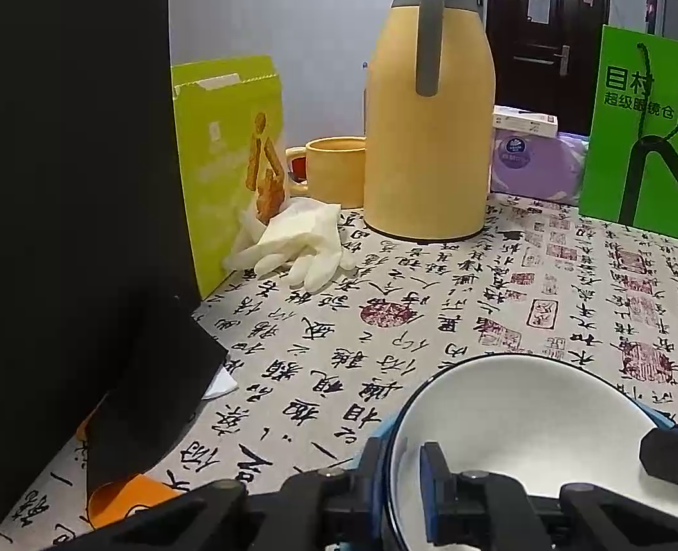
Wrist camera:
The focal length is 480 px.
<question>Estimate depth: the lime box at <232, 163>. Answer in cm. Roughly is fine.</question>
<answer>43 centimetres.</answer>
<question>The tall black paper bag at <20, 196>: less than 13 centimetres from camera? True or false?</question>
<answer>False.</answer>
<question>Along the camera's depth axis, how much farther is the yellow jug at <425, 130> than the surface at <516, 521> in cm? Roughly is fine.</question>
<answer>38 centimetres.</answer>
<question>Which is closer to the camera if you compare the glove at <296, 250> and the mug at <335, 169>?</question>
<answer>The glove.</answer>
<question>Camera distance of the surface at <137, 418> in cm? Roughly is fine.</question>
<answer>27 centimetres.</answer>
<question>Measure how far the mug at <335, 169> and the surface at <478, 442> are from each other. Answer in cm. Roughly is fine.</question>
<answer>47 centimetres.</answer>
